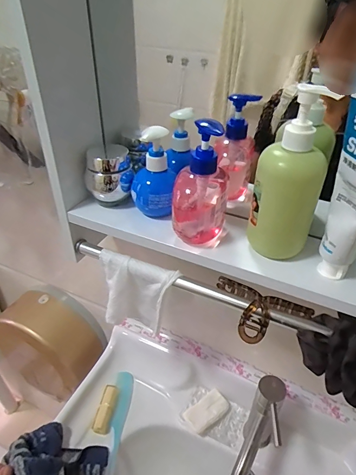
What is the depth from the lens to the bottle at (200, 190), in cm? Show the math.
Opposite edges: (202, 118), (197, 246)
Physical span across the view ≈ 15.2 cm
Apparent span = √((202 − 197)² + (246 − 118)²) = 128 px
Focal length ≈ 330 px
Distance = focal length × physical span / apparent span = 330 × 15.2 / 128 = 39.2 cm
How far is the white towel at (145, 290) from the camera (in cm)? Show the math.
Opposite edges: (101, 252), (180, 276)
Physical span across the view ≈ 12.2 cm
Apparent span = √((180 − 101)² + (276 − 252)²) = 83 px
Distance = focal length × physical span / apparent span = 330 × 12.2 / 83 = 48.5 cm
